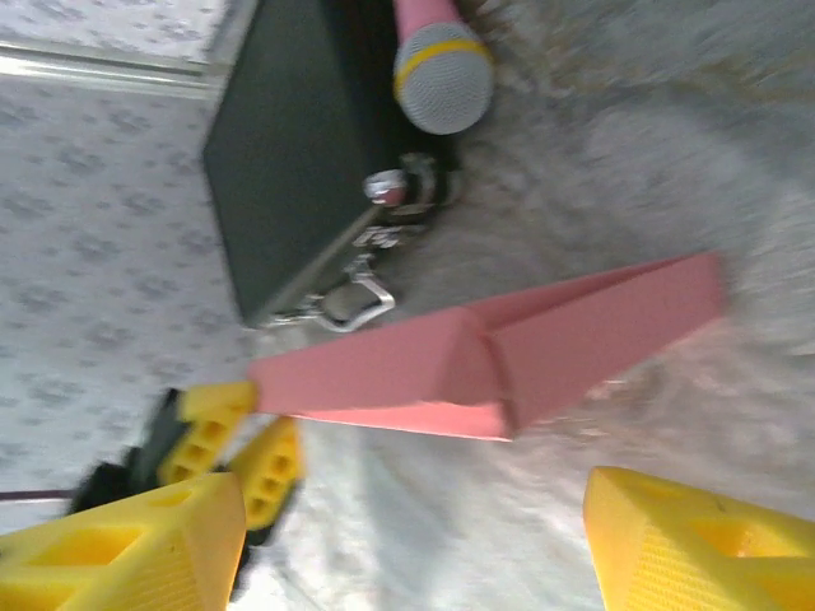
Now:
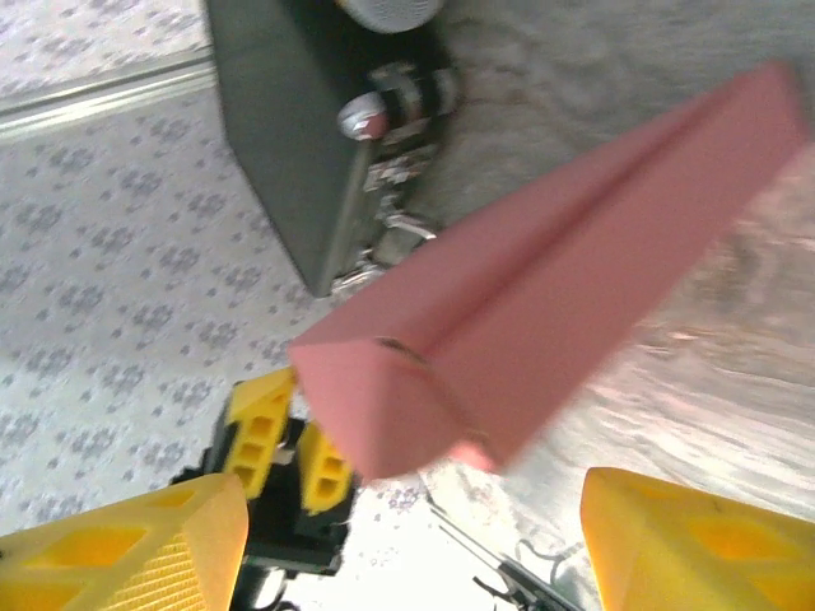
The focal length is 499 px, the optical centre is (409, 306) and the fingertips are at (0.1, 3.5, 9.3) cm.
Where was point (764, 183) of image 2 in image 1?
[686, 331]
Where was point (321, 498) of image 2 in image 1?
[247, 516]
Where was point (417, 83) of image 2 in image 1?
[435, 175]
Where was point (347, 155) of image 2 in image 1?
[354, 211]
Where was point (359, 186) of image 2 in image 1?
[351, 239]
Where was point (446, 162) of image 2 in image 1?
[424, 243]
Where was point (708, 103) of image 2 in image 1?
[664, 263]
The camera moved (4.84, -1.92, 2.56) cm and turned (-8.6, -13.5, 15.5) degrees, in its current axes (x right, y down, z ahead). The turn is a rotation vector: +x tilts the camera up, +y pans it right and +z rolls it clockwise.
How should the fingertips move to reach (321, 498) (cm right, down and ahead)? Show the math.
In image 1: (247, 516)
Lens distortion: small
With the camera's turn undone = (247, 516) rotated by (8.6, 13.5, -15.5) degrees = (420, 445)
Parallax in x = 420 - 321 = 99 px
Pixels from centre = 420 - 409 = 11 px
Depth = (focal length × move right - pixels from centre × move ahead) / parallax = (499 × 4.84 - 11 × 2.56) / 99 = (2415.16 - 28.16) / 99 = 2387 / 99 = 24.1 cm
Right of the camera = (x - centre x) × depth / focal length = (321 - 409) × 24.1 / 499 = -4.3 cm
Down from the camera = (y - centre y) × depth / focal length = (498 - 306) × 24.1 / 499 = 9.3 cm
Offset = (right, down, depth) - fingertips = (-4.3, 9.3, 24.1) - (0.1, 3.5, 9.3) = (-4.4, 5.8, 14.8) cm
Would the fingertips close on that exact spot? no
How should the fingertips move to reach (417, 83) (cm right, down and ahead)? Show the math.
In image 1: (435, 175)
Lens distortion: small
With the camera's turn undone = (435, 175) rotated by (8.6, 13.5, -15.5) degrees = (509, 66)
Parallax in x = 509 - 417 = 92 px
Pixels from centre = 509 - 409 = 100 px
Depth = (focal length × move right - pixels from centre × move ahead) / parallax = (499 × 4.84 - 100 × 2.56) / 92 = (2415.16 - 256) / 92 = 2159.16 / 92 = 23.5 cm
Right of the camera = (x - centre x) × depth / focal length = (417 - 409) × 23.5 / 499 = 0.4 cm
Down from the camera = (y - centre y) × depth / focal length = (83 - 306) × 23.5 / 499 = -10.5 cm
Offset = (right, down, depth) - fingertips = (0.4, -10.5, 23.5) - (0.1, 3.5, 9.3) = (0.3, -14.0, 14.2) cm
Would the fingertips close on that exact spot? no
